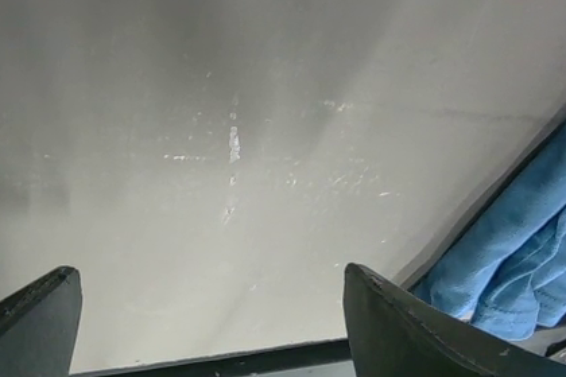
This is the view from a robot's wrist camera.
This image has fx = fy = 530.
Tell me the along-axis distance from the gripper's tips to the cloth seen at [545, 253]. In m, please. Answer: 0.063 meters forward.
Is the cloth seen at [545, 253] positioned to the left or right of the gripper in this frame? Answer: Right!
